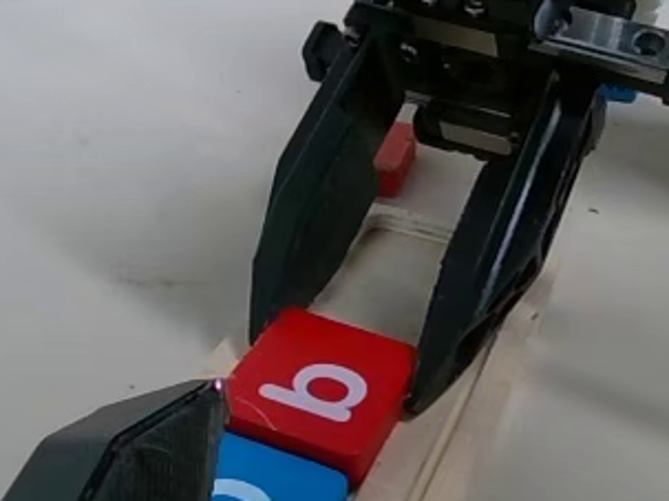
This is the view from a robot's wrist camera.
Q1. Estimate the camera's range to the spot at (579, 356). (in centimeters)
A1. Approximately 20.3 cm.

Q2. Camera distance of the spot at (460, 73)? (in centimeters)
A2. Approximately 20.5 cm.

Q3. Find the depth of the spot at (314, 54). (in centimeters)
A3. Approximately 22.8 cm.

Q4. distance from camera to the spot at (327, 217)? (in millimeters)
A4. Approximately 202 mm.

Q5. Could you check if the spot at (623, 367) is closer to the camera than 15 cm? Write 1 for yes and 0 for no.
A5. 0

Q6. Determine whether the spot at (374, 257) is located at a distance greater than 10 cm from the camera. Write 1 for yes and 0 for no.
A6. 1

